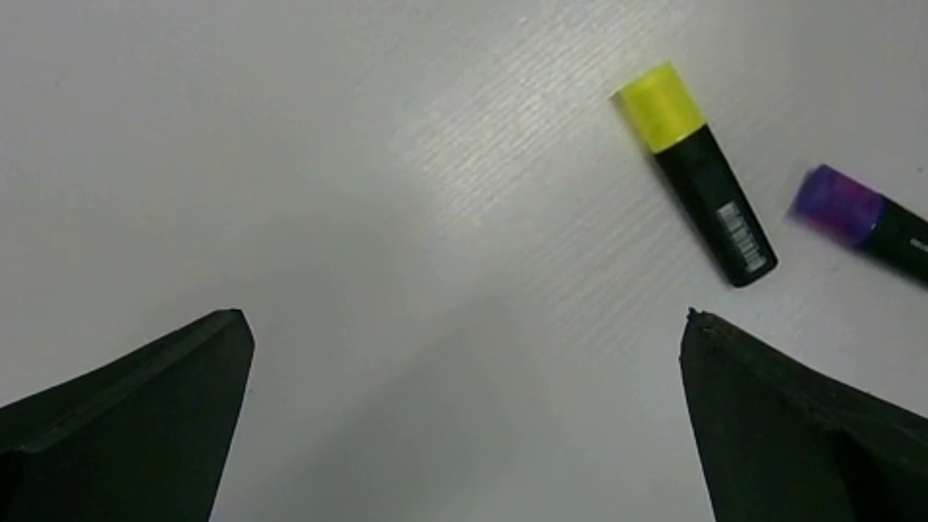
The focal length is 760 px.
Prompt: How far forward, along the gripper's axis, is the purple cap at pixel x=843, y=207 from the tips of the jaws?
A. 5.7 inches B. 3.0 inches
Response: A

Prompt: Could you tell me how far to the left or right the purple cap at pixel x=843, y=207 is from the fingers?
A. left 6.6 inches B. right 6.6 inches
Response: B

